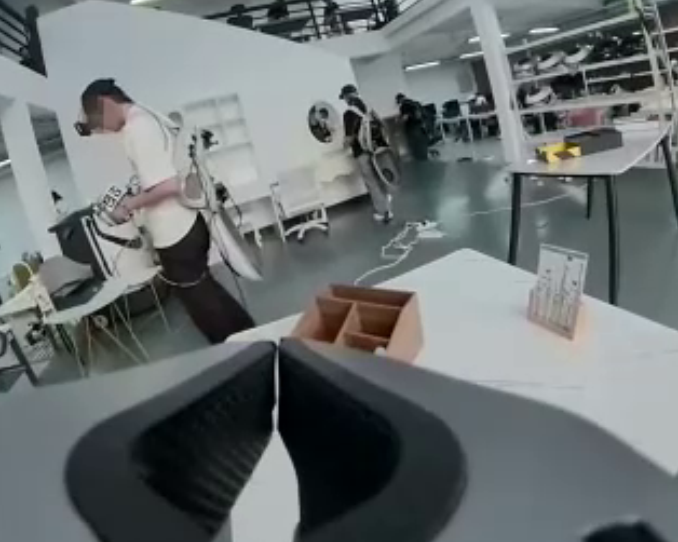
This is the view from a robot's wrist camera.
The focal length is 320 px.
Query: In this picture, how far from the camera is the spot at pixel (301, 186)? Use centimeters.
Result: About 350.2 centimeters from the camera.
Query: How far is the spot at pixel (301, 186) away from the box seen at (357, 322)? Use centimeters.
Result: I'd say 309.6 centimeters.
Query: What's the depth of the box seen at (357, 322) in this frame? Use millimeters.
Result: Its depth is about 611 millimeters.
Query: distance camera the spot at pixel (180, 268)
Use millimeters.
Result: It's roughly 1431 millimeters from the lens.
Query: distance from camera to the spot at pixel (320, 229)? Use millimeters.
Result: Estimated at 3785 millimeters.
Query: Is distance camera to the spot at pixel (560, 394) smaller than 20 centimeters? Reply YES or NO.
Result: NO
